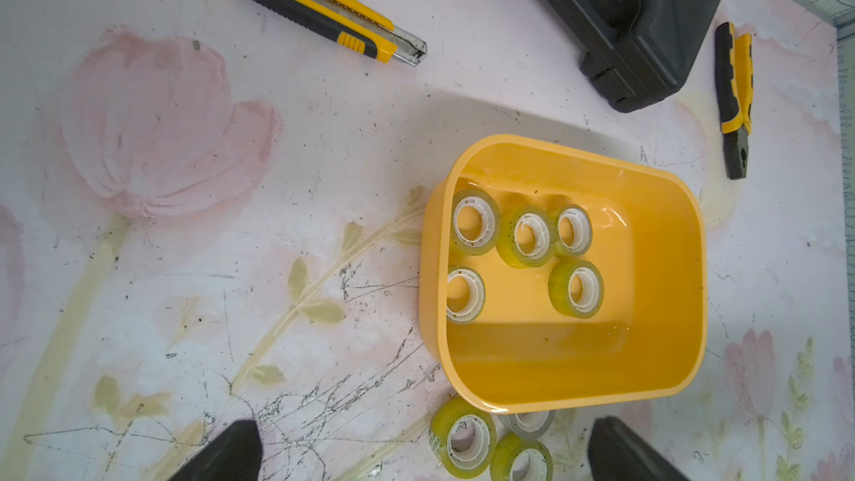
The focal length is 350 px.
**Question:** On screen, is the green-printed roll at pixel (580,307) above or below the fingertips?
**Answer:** Above.

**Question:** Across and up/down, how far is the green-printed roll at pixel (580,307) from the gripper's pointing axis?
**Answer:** 0.131 m right, 0.095 m down.

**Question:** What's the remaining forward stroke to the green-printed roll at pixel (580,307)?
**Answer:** ~0.181 m.

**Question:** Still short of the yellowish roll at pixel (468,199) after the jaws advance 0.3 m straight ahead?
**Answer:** No.

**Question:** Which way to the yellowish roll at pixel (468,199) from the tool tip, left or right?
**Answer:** Right.

